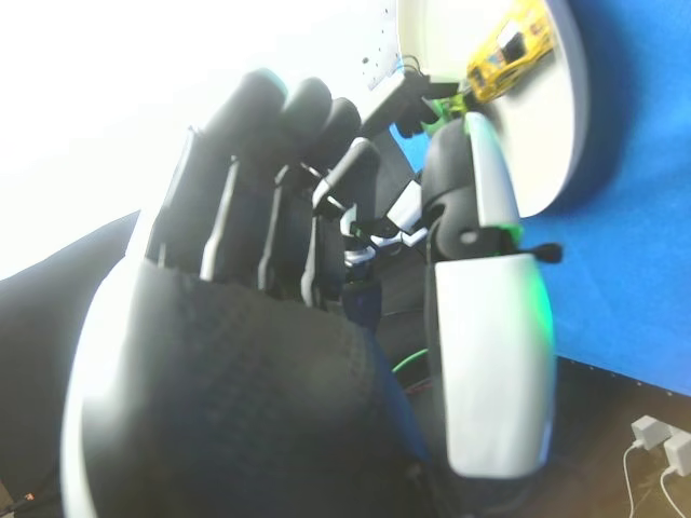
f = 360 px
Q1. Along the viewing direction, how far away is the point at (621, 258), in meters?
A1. 0.266

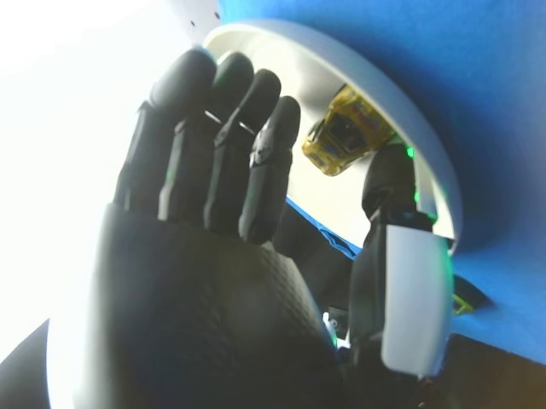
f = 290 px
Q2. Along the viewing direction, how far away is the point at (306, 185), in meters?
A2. 0.299

